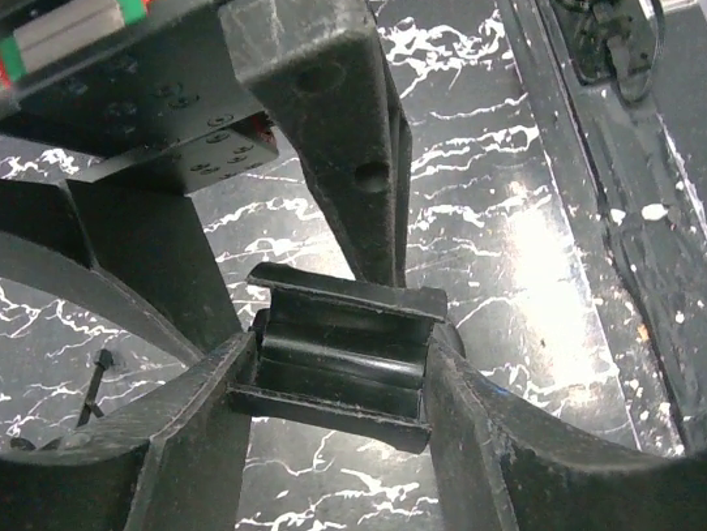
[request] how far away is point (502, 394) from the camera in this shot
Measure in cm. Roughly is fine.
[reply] Depth: 10 centimeters.
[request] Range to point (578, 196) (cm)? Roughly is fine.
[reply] It's roughly 45 centimeters from the lens.
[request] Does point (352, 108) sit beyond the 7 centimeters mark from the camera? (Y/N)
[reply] Y
